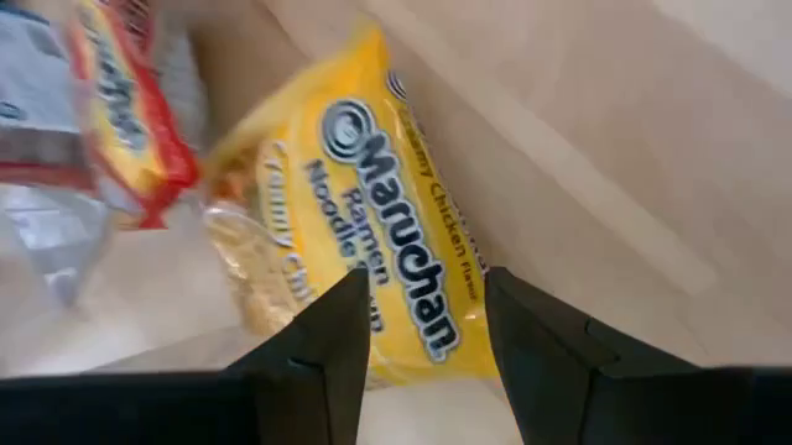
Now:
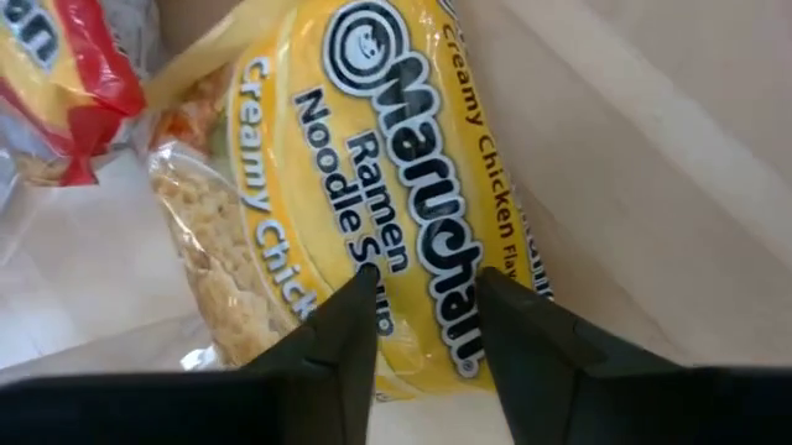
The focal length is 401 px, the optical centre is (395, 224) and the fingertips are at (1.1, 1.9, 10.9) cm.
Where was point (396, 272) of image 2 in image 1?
[381, 285]
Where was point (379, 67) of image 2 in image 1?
[357, 142]
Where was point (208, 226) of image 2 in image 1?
[248, 261]
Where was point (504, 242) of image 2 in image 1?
[460, 260]
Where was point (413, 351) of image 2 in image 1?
[398, 345]
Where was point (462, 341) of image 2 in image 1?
[435, 337]
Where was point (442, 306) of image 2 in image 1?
[416, 310]
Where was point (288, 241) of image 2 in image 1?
[306, 268]
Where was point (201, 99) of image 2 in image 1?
[239, 169]
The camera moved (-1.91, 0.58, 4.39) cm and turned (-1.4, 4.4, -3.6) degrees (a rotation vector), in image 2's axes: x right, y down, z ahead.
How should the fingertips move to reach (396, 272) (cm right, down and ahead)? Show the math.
Match in image 1: (381, 285)
Lens distortion: small
Corrected for the turn = (381, 285) rotated by (1.4, -4.4, 3.6) degrees = (347, 273)
Shift in x = 347 - 396 = -49 px
Pixels from centre = 347 - 395 = -48 px
Depth = (focal length * move right - pixels from centre * move ahead) / shift = (401 * (-1.91) - (-48) * 4.39) / (-49) = (-765.91 - (-210.72)) / (-49) = -555.19 / (-49) = 11.3 cm
Right of the camera = (x - centre x) * depth / focal length = (396 - 395) * 11.3 / 401 = 0.0 cm
Down from the camera = (y - centre y) * depth / focal length = (272 - 224) * 11.3 / 401 = 1.4 cm
From the fingertips = (right, down, depth) - fingertips = (0.0, 1.4, 11.3) - (1.1, 1.9, 10.9) = (-1.1, -0.5, 0.4) cm
If I closed now, would that point be between the fingertips? maybe
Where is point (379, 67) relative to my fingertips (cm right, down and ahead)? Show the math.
Match in image 1: (357, 142)
Lens distortion: small
Corrected for the turn = (357, 142) rotated by (1.4, -4.4, 3.6) degrees = (331, 128)
Shift in y = 128 - 67 = 61 px
Pixels from centre = 128 - 224 = -96 px
Depth = (focal length * move down - pixels from centre * move ahead) / shift = (401 * 0.58 - (-96) * 4.39) / 61 = (232.58 - (-421.44)) / 61 = 654.02 / 61 = 10.7 cm
Right of the camera = (x - centre x) * depth / focal length = (379 - 395) * 10.7 / 401 = -0.4 cm
Down from the camera = (y - centre y) * depth / focal length = (67 - 224) * 10.7 / 401 = -4.2 cm
From the fingertips = (right, down, depth) - fingertips = (-0.4, -4.2, 10.7) - (1.1, 1.9, 10.9) = (-1.5, -6.1, -0.2) cm
If I closed now, would that point be between the fingertips? no
